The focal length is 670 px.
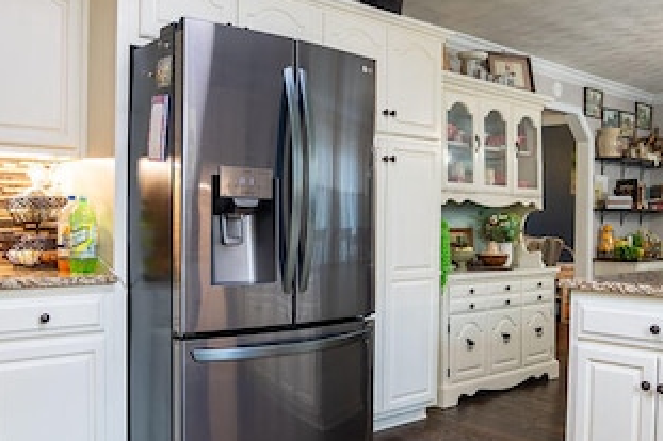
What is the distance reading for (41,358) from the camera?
2.40 meters

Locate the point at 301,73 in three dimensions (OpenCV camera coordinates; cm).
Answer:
(-12, -57, 261)

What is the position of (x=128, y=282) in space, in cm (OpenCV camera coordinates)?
(-81, 25, 262)

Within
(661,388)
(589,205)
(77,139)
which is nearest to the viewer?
(661,388)

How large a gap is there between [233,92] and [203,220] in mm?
481

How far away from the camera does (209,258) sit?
240 cm

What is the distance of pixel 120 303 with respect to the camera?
2.60 metres

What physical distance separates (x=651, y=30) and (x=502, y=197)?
158cm

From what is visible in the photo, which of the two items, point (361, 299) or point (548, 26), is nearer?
point (361, 299)

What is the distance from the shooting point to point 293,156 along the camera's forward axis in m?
2.55

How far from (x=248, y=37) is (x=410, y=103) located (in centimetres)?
142

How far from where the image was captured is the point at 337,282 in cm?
273

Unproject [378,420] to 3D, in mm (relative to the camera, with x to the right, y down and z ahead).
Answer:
(245, 1072, 3554)

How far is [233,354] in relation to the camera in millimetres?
2416

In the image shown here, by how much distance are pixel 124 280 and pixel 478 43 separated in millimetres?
3491

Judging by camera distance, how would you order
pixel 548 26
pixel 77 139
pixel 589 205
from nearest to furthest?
pixel 77 139 → pixel 548 26 → pixel 589 205

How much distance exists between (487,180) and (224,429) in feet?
9.20

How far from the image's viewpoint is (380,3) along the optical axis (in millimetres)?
3602

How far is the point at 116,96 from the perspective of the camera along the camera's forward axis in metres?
2.58

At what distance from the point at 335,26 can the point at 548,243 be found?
2.78 meters

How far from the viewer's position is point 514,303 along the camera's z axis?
4.47 metres

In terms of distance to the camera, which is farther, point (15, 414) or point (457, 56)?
point (457, 56)
